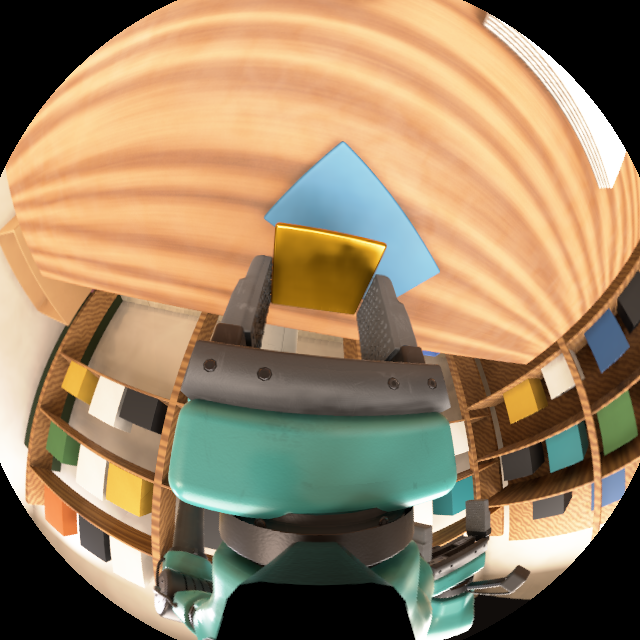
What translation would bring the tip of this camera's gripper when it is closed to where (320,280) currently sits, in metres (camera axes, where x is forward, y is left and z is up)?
(-0.006, -0.001, 0.004)

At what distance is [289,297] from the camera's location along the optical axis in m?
0.135

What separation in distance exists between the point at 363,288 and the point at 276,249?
0.189 feet

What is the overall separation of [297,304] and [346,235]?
5.8 centimetres

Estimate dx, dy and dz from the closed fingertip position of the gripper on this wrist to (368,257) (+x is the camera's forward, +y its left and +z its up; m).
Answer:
(-0.020, -0.027, 0.014)

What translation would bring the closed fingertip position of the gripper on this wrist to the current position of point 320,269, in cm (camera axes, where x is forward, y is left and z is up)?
(-1.2, -0.1, 0.9)

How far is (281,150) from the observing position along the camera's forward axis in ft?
0.391

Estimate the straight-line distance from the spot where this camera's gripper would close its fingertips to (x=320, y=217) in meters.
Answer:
0.069

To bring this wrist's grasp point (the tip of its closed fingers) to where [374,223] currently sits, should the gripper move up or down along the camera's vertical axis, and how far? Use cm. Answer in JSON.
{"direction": "up", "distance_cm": 6.1}

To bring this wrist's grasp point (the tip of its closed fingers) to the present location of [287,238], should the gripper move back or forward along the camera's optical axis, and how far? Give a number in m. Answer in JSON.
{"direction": "back", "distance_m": 0.028}

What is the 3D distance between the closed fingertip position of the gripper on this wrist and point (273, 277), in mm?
29

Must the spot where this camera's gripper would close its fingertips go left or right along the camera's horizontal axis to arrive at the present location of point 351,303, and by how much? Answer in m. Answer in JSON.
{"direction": "right", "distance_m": 0.021}

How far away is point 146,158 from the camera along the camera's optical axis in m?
0.101

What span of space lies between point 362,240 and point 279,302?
68mm

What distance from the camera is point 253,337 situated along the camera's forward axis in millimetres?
84

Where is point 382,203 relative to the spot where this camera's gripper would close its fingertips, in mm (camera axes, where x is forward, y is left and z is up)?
(15, -50, 72)

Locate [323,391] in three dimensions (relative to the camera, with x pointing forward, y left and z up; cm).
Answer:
(6.2, -0.1, -2.2)

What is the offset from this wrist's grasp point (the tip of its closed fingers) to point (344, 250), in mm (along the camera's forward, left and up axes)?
(-22, -13, 17)

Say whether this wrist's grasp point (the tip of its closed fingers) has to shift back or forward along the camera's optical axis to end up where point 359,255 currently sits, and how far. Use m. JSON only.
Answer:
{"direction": "back", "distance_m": 0.020}

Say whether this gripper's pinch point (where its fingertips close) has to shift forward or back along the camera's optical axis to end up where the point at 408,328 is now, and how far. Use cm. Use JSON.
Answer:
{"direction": "back", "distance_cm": 3.4}
